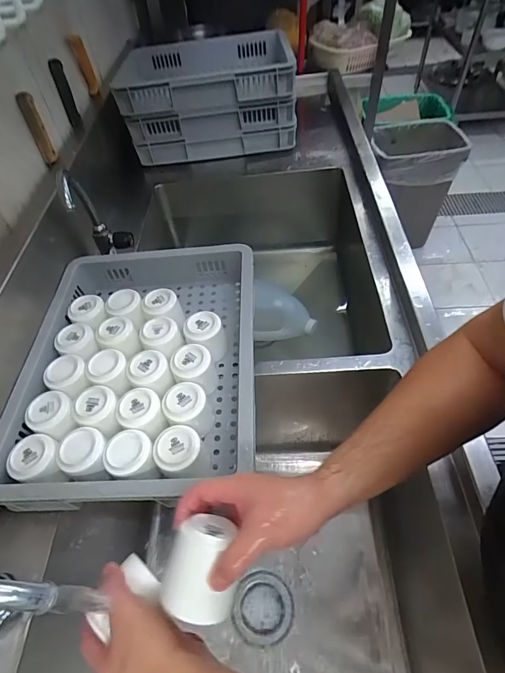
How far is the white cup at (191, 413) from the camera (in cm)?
55.7
